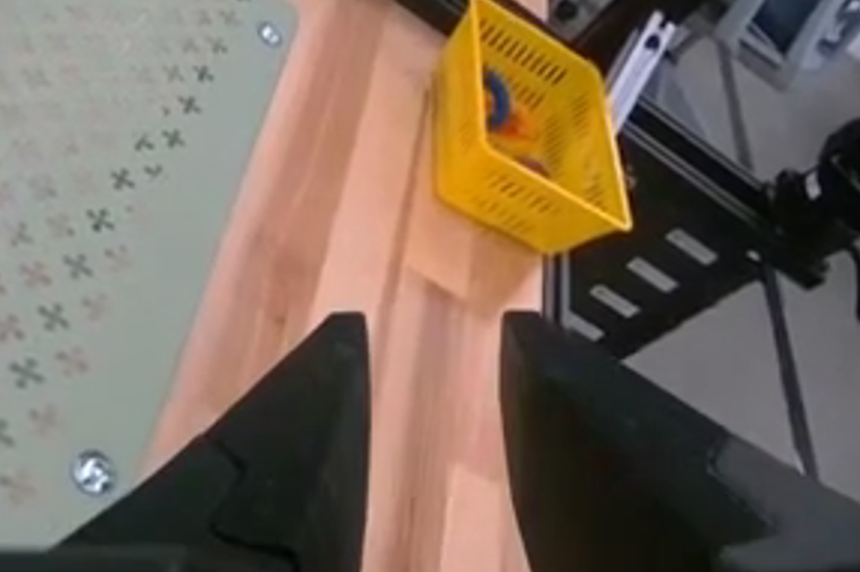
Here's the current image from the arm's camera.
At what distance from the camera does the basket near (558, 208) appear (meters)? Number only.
0.56
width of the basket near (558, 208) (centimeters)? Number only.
13
